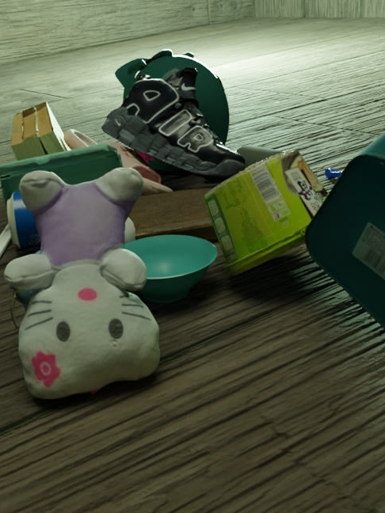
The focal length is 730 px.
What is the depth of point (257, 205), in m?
0.761
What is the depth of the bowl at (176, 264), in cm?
81.4
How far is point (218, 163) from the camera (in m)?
1.203
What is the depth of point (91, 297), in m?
0.629
